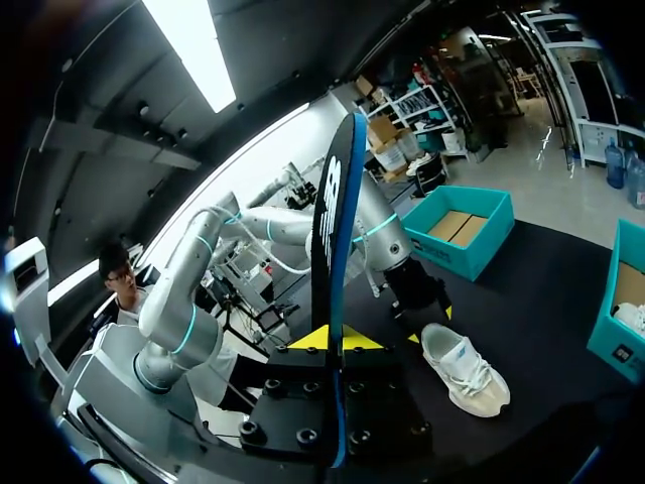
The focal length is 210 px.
- depth of the spot at 372,339
In meters, please.
- Roughly 0.64m.
- Depth of the spot at 490,149 from the viewer? In meters, please.
- I'd estimate 2.51m.
- depth of the spot at 457,95
In meters, please.
- Somewhere near 2.10m.
